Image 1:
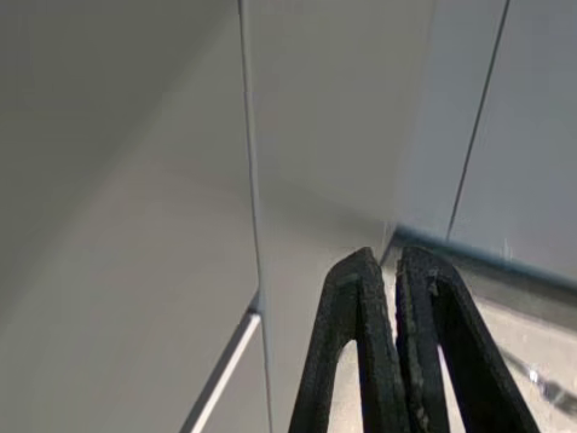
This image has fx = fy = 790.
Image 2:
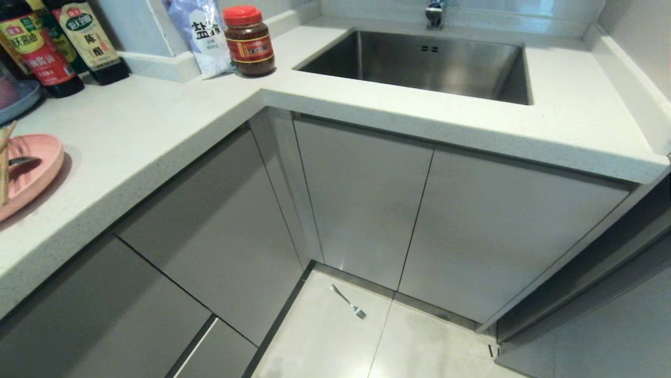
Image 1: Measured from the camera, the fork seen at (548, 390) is 0.953 meters away.
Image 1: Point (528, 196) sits 0.864 meters from the camera.
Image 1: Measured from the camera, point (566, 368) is 0.970 meters away.
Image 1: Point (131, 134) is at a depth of 0.287 meters.
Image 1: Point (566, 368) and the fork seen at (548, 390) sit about 0.041 meters from each other.
